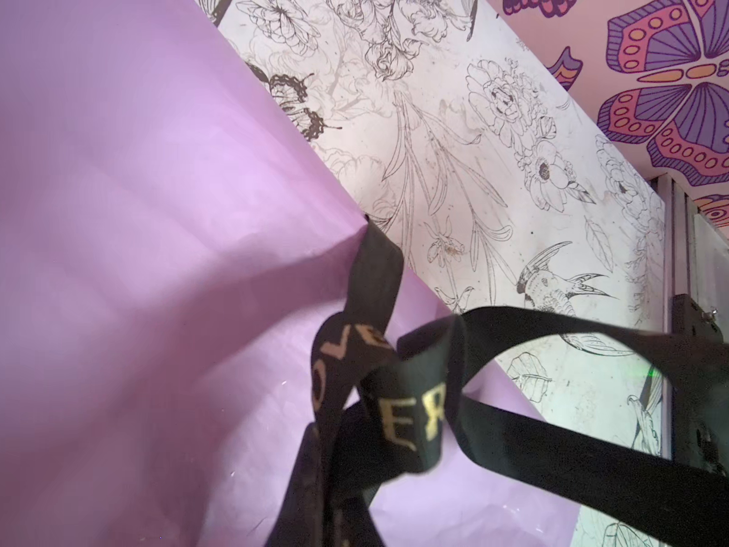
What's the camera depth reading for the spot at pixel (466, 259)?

around 0.252 m

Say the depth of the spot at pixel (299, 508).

around 0.062 m

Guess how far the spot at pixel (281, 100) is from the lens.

around 0.205 m

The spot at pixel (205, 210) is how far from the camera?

around 0.091 m

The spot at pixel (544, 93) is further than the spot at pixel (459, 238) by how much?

around 0.152 m

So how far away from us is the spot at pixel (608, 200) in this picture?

around 0.401 m

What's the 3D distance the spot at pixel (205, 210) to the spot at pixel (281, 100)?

around 0.148 m

